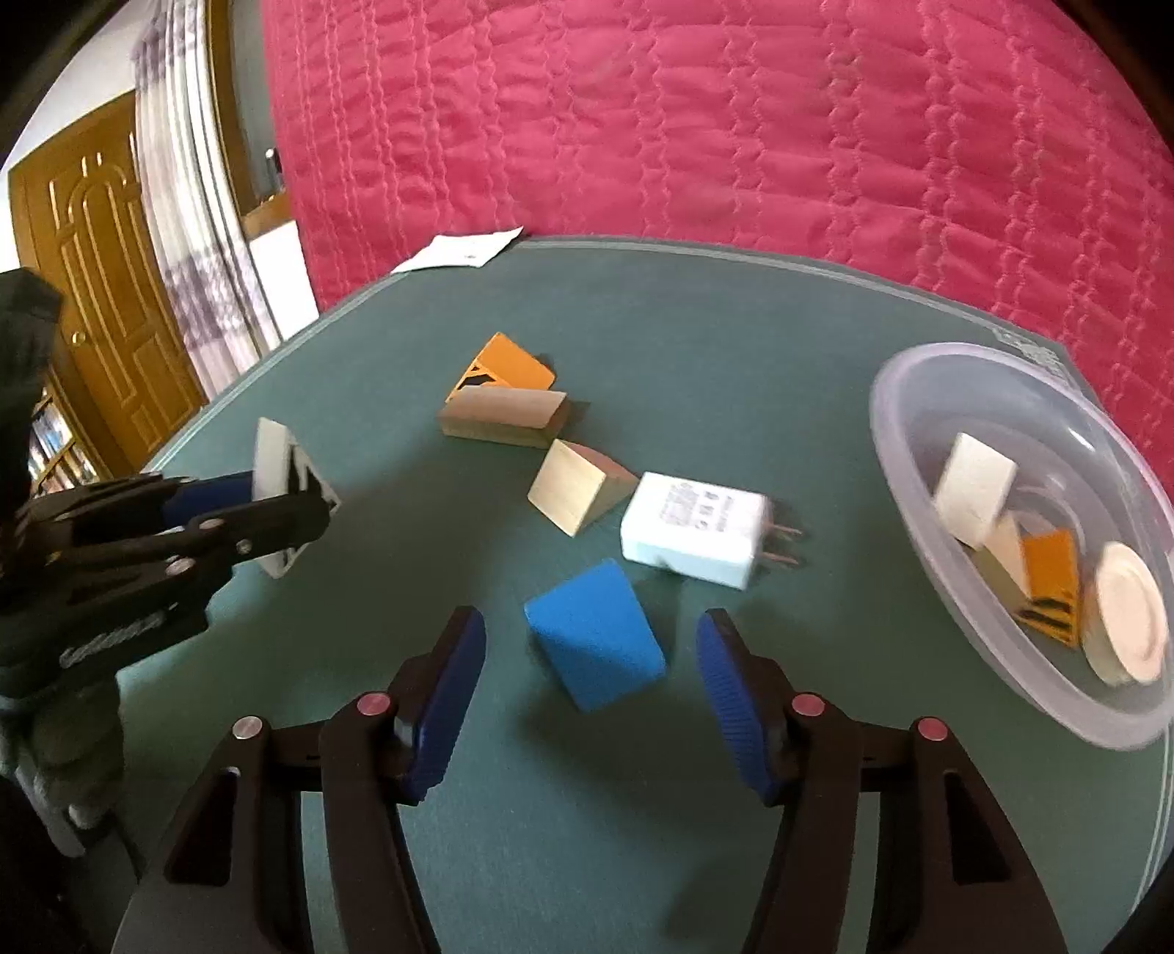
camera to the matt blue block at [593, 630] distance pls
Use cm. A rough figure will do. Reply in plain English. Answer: 12 cm.
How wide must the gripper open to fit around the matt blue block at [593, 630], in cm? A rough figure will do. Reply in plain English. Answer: Just about 3 cm.
